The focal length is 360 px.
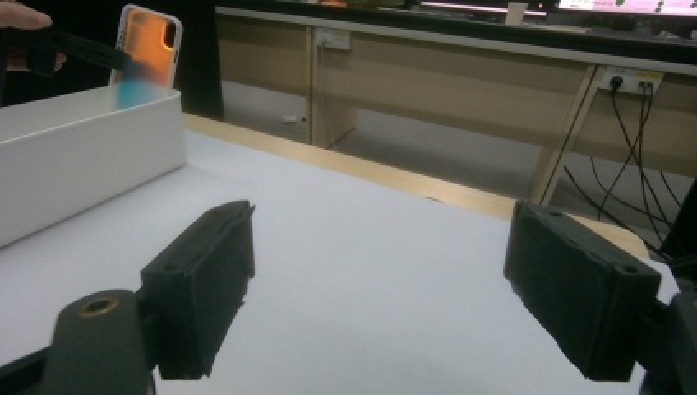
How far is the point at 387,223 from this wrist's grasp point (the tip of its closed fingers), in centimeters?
28.3

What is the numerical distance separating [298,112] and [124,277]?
2475 millimetres

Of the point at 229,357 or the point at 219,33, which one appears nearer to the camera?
the point at 229,357

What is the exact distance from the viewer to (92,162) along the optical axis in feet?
1.198

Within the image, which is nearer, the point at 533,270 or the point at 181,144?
the point at 533,270

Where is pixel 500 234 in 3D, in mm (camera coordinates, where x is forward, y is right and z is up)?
(386, 165, -40)

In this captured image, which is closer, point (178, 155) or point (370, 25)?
point (178, 155)

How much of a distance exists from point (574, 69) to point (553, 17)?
0.416 meters

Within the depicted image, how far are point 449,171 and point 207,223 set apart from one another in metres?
2.038

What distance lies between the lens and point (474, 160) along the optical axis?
2.170 m

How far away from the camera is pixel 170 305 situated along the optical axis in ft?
0.207

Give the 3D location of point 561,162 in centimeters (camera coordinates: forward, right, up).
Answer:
(153.4, 92.1, 15.2)

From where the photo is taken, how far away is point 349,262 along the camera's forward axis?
336 mm

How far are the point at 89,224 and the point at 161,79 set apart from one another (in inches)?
7.66

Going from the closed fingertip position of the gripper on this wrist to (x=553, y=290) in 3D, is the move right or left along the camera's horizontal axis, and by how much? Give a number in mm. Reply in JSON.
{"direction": "right", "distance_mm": 39}

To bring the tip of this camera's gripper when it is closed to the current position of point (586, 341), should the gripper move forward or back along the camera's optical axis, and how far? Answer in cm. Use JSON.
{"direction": "back", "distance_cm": 4.0}

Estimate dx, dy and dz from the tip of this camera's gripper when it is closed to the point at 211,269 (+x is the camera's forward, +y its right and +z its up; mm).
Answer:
(-42, -36, -8)

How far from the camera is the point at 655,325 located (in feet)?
0.210

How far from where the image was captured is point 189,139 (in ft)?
1.788

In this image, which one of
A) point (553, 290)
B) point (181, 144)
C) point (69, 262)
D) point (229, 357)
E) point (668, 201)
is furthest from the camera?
point (668, 201)

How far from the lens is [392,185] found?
1.674 feet

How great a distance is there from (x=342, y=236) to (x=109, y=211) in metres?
0.251

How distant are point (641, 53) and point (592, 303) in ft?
5.150

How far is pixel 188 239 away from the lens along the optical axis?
0.243ft

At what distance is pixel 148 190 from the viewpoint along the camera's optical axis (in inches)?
16.49

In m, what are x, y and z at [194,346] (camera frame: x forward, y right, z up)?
(0.066, -0.028, -0.028)

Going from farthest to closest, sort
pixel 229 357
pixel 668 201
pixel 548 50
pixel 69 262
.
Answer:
pixel 668 201
pixel 548 50
pixel 69 262
pixel 229 357
